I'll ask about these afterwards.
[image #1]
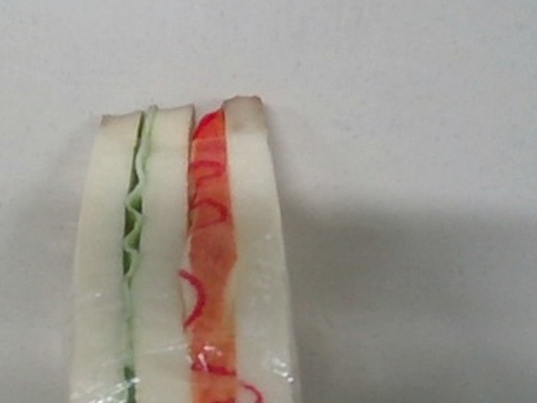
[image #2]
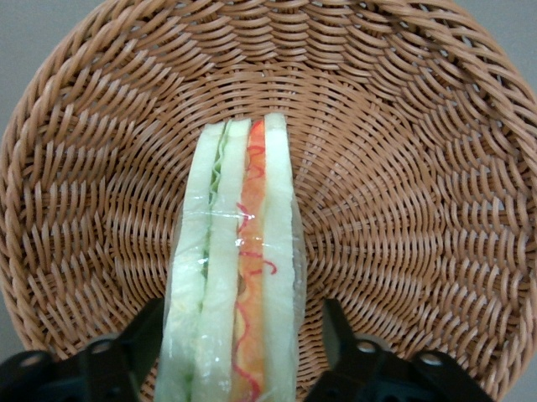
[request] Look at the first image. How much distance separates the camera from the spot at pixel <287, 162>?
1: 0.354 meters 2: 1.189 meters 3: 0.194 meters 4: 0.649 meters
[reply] 3: 0.194 meters
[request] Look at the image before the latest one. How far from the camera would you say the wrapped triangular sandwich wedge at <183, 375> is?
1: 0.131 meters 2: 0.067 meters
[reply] 1: 0.131 meters
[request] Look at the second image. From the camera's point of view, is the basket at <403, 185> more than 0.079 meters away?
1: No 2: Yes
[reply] 2: Yes
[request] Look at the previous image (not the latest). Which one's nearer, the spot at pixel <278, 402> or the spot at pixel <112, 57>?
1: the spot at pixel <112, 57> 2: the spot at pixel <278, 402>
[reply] 2: the spot at pixel <278, 402>
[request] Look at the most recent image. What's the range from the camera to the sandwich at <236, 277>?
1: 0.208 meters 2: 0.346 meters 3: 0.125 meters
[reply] 3: 0.125 meters
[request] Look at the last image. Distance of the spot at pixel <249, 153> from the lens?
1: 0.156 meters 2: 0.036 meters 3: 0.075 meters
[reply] 1: 0.156 meters
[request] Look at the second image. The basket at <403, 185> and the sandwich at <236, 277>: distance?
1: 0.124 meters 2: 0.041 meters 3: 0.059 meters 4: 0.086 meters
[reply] 1: 0.124 meters
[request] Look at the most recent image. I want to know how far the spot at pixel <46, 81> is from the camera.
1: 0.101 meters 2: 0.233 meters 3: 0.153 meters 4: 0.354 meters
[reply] 3: 0.153 meters
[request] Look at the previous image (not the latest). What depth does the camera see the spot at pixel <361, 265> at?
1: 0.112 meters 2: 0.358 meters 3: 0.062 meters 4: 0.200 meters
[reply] 4: 0.200 meters
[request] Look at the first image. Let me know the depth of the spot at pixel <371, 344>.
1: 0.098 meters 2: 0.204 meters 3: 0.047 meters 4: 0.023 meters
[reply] 2: 0.204 meters
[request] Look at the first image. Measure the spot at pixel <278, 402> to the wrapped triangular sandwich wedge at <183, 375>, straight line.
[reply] 0.020 meters
